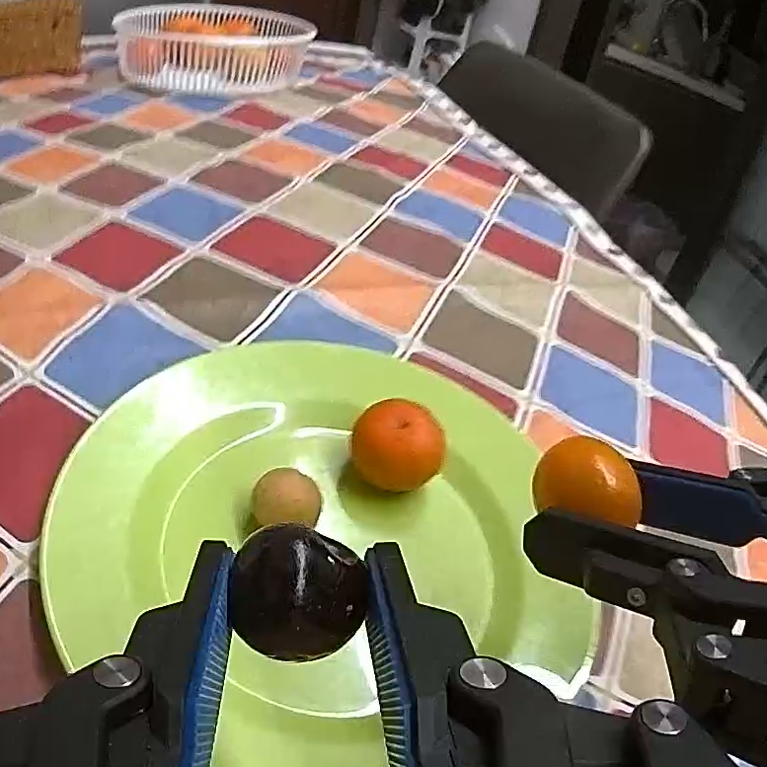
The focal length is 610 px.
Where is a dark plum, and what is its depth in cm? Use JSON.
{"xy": [296, 587], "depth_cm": 10.3}
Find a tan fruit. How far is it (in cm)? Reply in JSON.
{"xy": [285, 494], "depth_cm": 22.5}
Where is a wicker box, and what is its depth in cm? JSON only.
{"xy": [28, 35], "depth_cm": 61.5}
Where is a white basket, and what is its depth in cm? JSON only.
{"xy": [154, 57], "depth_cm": 61.5}
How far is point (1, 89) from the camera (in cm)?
61.4
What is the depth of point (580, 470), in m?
0.145
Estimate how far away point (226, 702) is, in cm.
18.3
